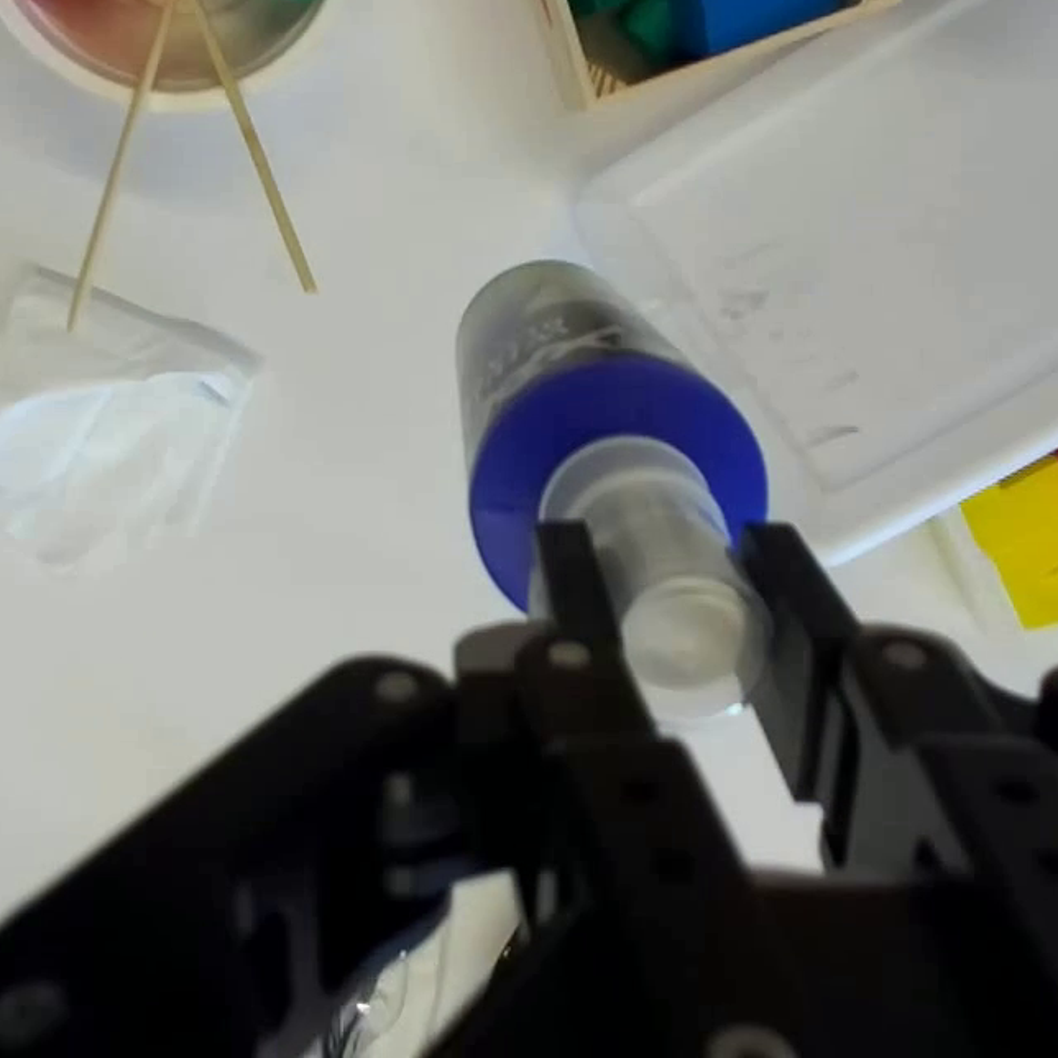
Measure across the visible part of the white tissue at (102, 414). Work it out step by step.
Actual size ~ 13.1 cm
Endpoints: (45, 560), (144, 309)
Apparent size = sqrt((144 - 45)**2 + (560 - 309)**2) = 270 px
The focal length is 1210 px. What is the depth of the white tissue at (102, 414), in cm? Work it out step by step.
Distance from the camera = focal length * actual size / apparent size = 1210 * 13.1 / 270 = 58.7 cm
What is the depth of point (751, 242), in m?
0.55
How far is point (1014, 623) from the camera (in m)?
0.62
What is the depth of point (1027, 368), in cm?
46.7
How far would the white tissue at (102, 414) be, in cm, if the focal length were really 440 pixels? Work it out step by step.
Distance from the camera = focal length * actual size / apparent size = 440 * 13.1 / 270 = 21.3 cm
